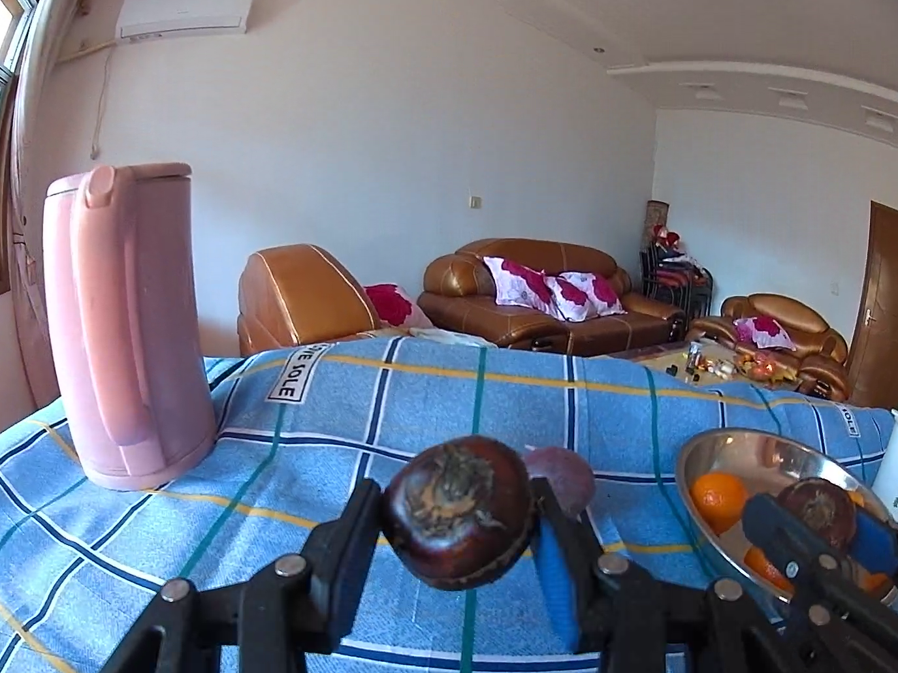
**Consider two statements: the tall pink kettle is to the right of the dark brown wrinkled fruit at column 460, row 530, and the tall pink kettle is to the left of the dark brown wrinkled fruit at column 460, row 530. Which statement holds, the second claim or the first claim?**
the second claim

**To grab the dark brown wrinkled fruit at column 460, row 530 from the side while staying clear of the tall pink kettle, approach from its right or left side, camera's view?**
right

